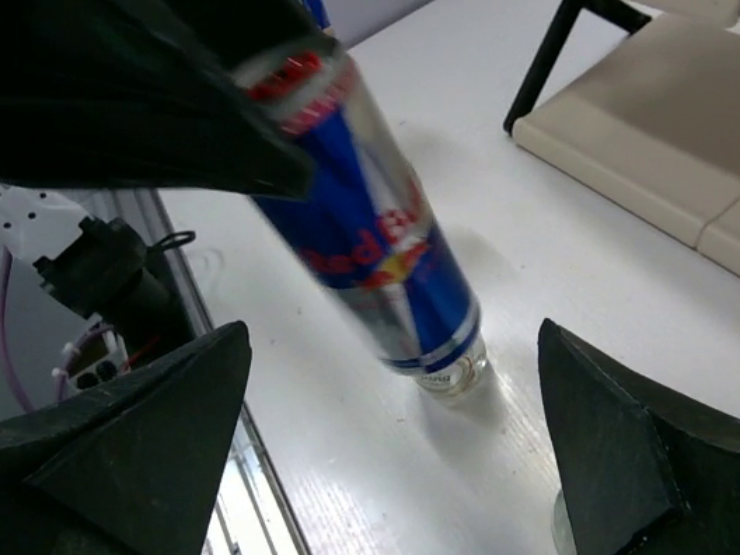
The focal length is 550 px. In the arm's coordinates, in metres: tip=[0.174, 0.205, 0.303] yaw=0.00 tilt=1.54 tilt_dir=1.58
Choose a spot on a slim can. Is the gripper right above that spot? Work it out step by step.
Slim can: at (363, 230)
Where the gripper would land: (526, 553)
Gap right in the image ≈ -0.010 m
Gap up in the image ≈ 0.038 m
Image right, in the arm's axes = (cos(yaw), sin(yaw)) = (cos(0.00), sin(0.00)) = (1.000, 0.000)
Image up, in the arm's axes = (-sin(yaw), cos(yaw)) = (0.000, 1.000)
Move = gap right × image right + gap up × image up = -0.010 × (1.000, 0.000) + 0.038 × (0.000, 1.000) = (-0.010, 0.038) m
New position = tip + move = (0.174, 0.205) + (-0.010, 0.038) = (0.164, 0.243) m
Distance to move = √((-0.010)² + 0.038²) = 0.039 m
Lined up (within 0.02 m)? 0.039 ≥ 0.02, so no
